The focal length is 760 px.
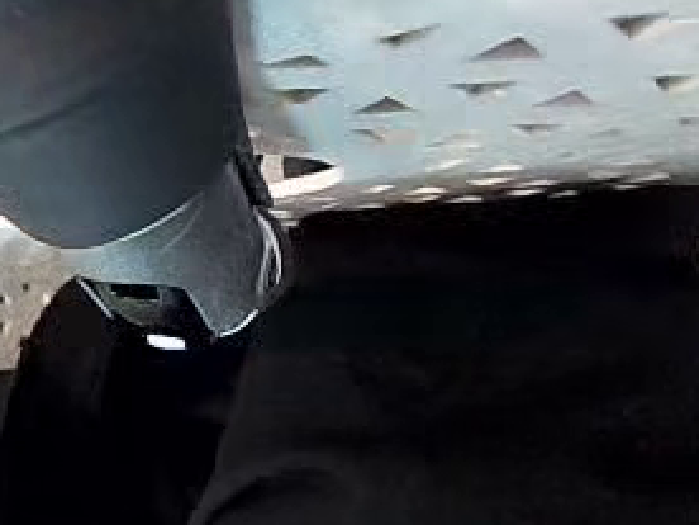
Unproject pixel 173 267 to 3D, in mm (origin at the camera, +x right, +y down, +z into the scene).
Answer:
(-21, 1, 89)

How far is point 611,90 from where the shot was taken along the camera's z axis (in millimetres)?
93

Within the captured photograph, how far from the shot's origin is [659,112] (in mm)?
104

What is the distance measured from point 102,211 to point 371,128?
0.043 m

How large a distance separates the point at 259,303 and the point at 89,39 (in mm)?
71

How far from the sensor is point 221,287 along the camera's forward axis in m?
0.103

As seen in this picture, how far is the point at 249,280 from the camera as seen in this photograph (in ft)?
0.362

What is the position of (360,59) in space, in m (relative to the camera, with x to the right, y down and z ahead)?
(0.001, -0.021, 0.079)

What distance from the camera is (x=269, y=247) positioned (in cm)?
11.3

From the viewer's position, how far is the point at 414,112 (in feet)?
0.318

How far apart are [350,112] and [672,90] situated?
37 mm

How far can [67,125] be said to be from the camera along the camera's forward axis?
6.0 centimetres

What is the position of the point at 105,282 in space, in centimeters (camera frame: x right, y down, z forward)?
(-3.1, 0.3, 9.4)

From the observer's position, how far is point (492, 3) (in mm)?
69

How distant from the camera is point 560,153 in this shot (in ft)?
0.424
